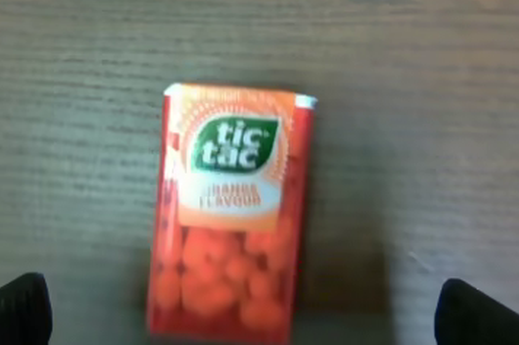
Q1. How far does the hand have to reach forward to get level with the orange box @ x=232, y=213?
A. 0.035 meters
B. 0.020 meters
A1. B

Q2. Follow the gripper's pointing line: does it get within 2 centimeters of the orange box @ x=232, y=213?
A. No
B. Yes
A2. B

